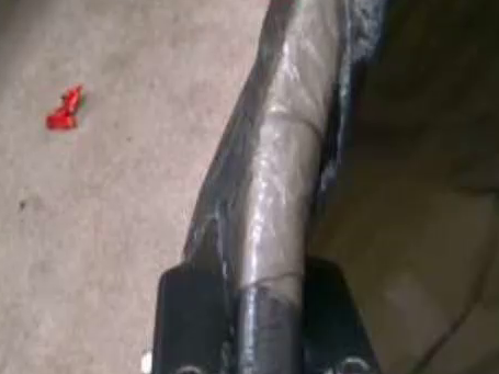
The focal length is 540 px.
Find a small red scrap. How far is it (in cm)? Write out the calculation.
Pixel: (63, 119)
Opposite edges: (60, 129), (69, 89)
Apparent size = √((69 − 60)² + (129 − 89)²) = 41 px
Actual size ≈ 6.3 cm
Depth = focal length × actual size ÷ apparent size = 540 × 6.3 ÷ 41 = 83.0 cm
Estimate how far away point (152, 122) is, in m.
0.801
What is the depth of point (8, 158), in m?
0.787
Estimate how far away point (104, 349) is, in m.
0.589
